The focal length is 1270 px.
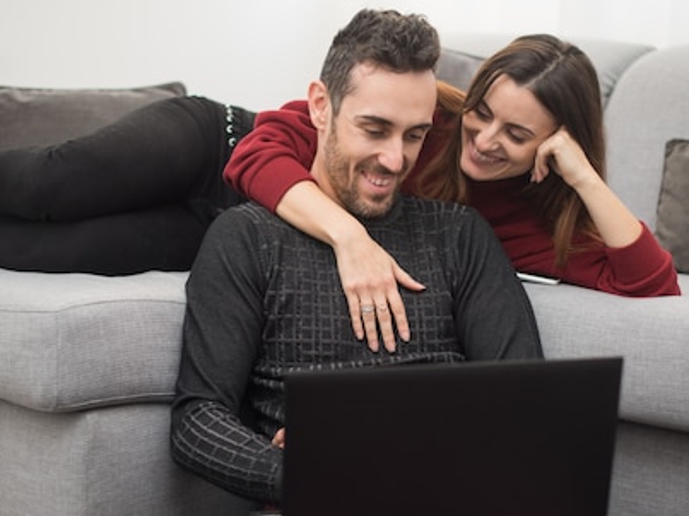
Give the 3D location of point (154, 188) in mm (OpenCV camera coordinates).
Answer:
(-321, -117, 2154)

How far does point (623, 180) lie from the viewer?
2692 millimetres

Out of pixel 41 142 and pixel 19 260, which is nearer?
pixel 19 260

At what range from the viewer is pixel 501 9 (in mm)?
3742

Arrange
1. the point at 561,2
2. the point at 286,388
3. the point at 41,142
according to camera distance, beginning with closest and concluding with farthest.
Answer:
the point at 286,388, the point at 41,142, the point at 561,2

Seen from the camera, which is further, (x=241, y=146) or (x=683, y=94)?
(x=683, y=94)

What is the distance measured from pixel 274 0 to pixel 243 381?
2.48 m

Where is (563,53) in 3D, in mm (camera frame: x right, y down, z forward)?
(350, -327, 2040)

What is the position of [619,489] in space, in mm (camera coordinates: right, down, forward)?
(436, 367, 2005)

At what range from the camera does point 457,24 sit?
3833 millimetres

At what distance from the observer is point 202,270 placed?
181 centimetres

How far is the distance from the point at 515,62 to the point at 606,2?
1581mm

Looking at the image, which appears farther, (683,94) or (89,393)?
(683,94)

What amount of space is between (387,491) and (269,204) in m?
0.72

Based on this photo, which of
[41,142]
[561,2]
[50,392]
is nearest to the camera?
[50,392]

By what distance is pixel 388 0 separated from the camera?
403cm

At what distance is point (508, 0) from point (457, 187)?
1.74m

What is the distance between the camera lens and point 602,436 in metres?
1.32

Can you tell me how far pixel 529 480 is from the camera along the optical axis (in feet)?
4.31

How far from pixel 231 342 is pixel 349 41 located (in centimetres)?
47

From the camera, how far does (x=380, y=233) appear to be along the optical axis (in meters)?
1.91

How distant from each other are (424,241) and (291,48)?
230 centimetres

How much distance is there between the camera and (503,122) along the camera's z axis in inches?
79.4
